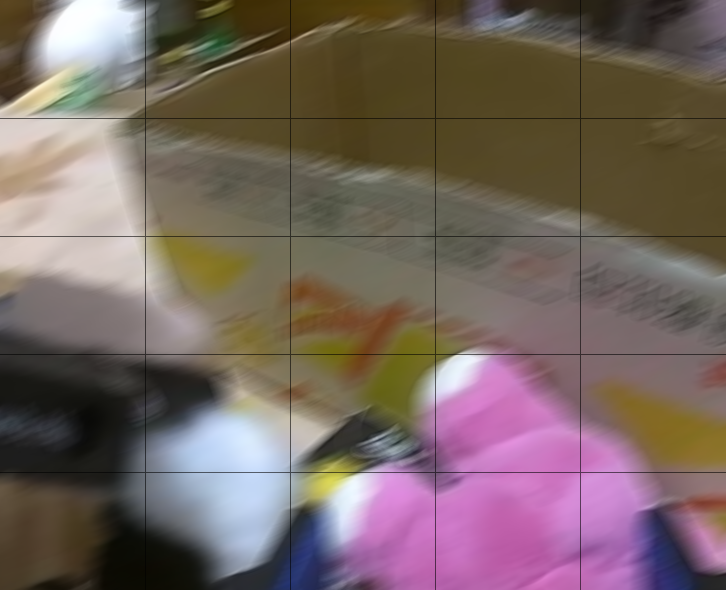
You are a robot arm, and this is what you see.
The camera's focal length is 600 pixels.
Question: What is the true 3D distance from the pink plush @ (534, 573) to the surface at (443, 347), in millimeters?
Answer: 76

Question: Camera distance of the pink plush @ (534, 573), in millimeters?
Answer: 98

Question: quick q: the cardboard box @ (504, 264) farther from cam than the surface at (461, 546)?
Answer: yes

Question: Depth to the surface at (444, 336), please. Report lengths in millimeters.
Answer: 160

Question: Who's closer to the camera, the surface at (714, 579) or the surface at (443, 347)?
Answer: surface at (714, 579)

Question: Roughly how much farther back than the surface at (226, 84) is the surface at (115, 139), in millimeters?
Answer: 265

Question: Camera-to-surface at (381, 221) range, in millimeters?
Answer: 148

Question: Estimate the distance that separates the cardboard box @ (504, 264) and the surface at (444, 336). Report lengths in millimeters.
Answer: 34

